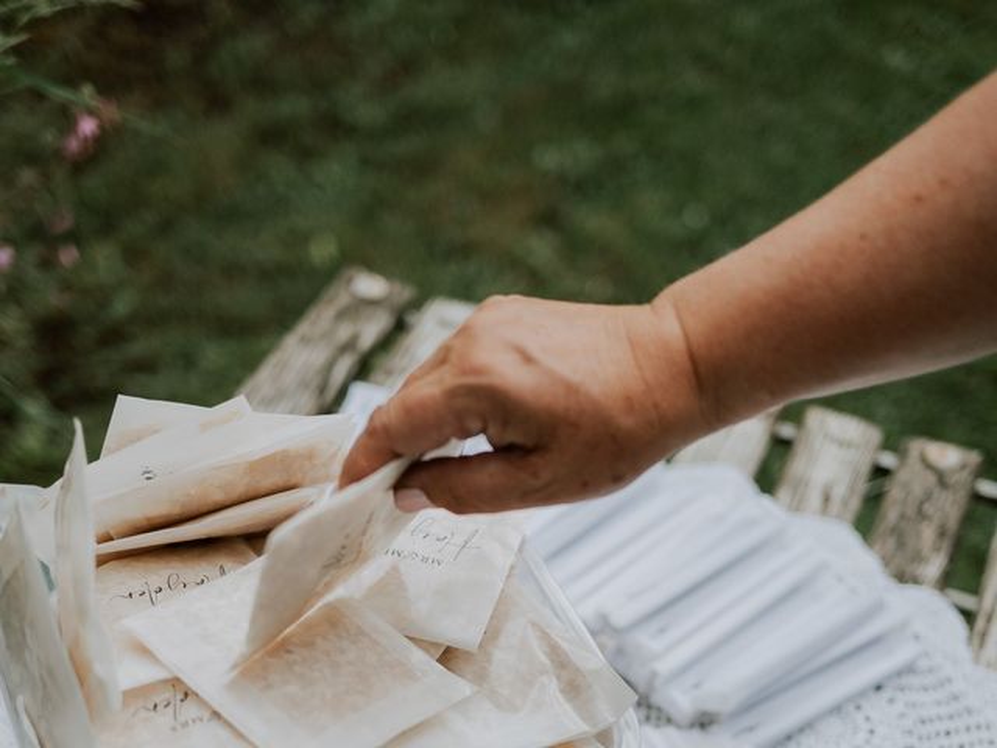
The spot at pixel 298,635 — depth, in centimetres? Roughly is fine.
It's about 68 cm away.
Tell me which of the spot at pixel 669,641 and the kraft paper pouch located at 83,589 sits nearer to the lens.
the kraft paper pouch located at 83,589
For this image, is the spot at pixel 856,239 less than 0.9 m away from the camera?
yes
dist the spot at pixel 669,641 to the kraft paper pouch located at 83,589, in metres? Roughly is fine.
Somewhere around 0.40 m.
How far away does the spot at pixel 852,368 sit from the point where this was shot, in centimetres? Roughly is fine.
Depth: 68 cm.
